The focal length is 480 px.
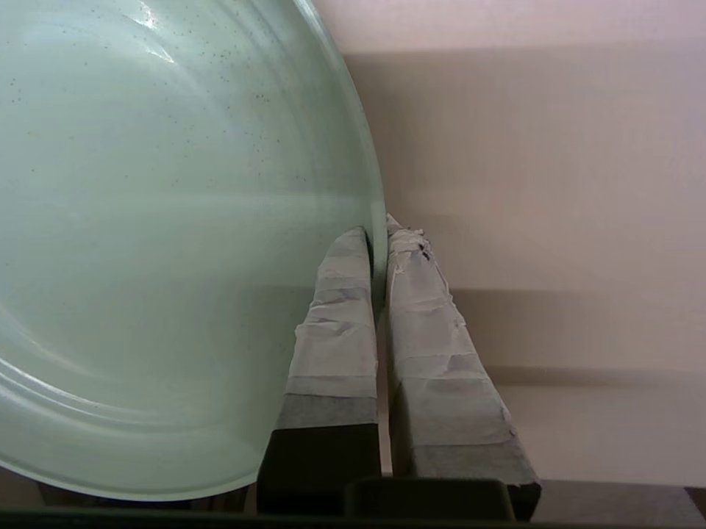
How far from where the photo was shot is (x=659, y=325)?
0.507ft

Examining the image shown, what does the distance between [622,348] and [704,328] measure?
0.03m

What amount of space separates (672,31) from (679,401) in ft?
0.40

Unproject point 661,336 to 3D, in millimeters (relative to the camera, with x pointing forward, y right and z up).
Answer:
(157, 101, -24)

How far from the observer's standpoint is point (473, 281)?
0.499ft

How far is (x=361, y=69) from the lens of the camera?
12.6cm

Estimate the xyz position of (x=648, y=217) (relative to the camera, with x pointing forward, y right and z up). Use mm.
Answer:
(139, 85, 14)

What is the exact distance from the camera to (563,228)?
0.467 feet

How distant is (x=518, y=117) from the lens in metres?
0.13

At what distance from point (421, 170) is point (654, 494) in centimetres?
16.0

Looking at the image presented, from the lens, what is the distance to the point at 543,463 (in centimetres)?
18.3

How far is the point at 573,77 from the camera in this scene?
4.89 inches

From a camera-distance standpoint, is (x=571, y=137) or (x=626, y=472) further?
(x=626, y=472)

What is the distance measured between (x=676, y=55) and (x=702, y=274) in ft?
0.22

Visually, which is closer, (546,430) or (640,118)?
(640,118)

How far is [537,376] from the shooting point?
0.546 ft

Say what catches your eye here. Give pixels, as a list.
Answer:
- dish (85, 220)
